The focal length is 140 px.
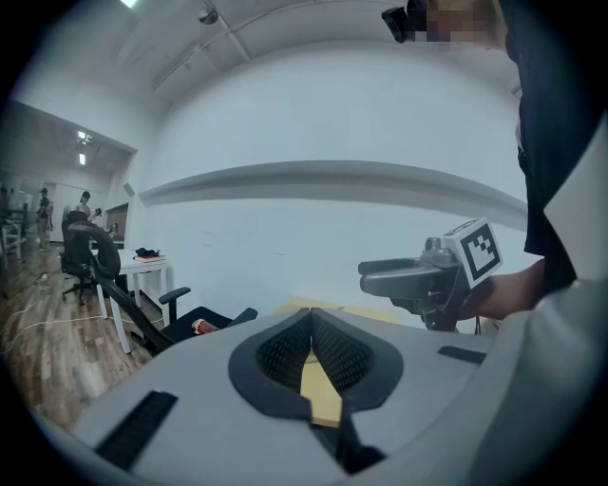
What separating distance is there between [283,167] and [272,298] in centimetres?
79.6

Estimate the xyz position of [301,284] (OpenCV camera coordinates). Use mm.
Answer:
(-28, 256, 824)

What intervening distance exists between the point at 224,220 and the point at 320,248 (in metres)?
0.706

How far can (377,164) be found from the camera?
1.993 feet

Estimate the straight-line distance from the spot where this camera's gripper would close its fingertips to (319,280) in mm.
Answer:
716

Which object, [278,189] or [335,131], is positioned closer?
[335,131]

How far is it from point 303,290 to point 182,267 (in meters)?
1.126

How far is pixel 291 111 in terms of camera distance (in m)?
0.695

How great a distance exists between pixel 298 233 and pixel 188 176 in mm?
997

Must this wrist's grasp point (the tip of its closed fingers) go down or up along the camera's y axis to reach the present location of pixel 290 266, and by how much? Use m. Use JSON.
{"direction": "down", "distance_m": 0.097}

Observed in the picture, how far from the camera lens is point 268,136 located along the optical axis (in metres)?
0.723

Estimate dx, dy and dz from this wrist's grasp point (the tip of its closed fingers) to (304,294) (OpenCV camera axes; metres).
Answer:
(-0.020, 0.267, 0.711)

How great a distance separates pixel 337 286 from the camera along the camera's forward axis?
78.0 centimetres

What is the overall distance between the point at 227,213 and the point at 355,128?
3.147 feet

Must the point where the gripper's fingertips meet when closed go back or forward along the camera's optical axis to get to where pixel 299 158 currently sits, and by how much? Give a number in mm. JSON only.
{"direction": "forward", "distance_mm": 564}

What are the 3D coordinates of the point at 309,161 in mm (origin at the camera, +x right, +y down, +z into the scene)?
(14, -402, 673)

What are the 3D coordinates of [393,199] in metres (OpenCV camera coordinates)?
(0.488, -0.231, 0.715)

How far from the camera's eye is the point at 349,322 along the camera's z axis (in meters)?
0.083

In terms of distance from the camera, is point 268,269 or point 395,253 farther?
point 268,269

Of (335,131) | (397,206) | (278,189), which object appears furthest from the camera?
(278,189)

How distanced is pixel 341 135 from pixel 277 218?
584 mm

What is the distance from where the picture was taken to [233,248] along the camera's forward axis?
92.6 centimetres

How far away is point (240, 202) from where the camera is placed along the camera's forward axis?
0.915 meters

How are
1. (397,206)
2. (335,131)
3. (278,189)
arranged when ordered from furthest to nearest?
(278,189) → (397,206) → (335,131)

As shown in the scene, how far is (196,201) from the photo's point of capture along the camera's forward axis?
3.343 feet

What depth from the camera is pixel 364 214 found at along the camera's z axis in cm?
75.1
